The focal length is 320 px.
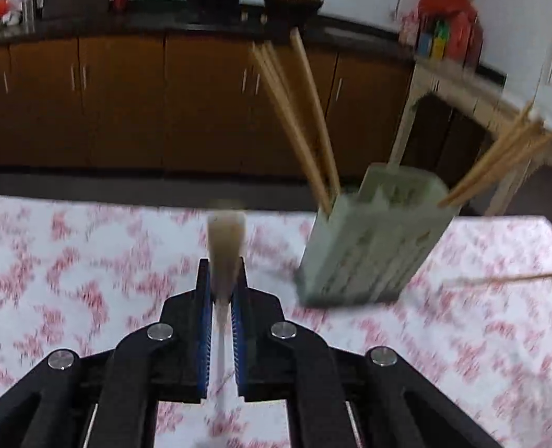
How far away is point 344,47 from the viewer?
1275mm

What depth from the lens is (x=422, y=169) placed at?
182.7 centimetres

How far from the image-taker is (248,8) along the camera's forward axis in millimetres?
1527

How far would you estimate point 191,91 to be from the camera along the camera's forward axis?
50.34 inches

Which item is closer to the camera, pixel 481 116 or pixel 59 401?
pixel 59 401

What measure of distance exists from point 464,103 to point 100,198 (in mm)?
1633

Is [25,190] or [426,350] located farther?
[25,190]

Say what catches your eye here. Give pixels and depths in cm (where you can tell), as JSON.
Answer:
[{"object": "chopstick", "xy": [225, 250]}, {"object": "holder", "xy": [372, 245], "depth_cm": 29.1}]

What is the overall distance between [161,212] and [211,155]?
1163 mm

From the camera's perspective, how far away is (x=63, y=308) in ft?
0.881

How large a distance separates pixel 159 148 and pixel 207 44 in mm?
553

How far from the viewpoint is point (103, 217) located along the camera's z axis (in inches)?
14.76

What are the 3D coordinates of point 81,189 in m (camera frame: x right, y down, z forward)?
(-0.939, -0.153, 1.354)

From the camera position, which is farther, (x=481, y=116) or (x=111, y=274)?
(x=481, y=116)

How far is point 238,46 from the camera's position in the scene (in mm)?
1193

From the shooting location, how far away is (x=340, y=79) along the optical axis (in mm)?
1376

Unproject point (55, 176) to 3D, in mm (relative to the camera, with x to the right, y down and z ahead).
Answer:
(-1137, -225, 1380)

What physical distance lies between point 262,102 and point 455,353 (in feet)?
4.270
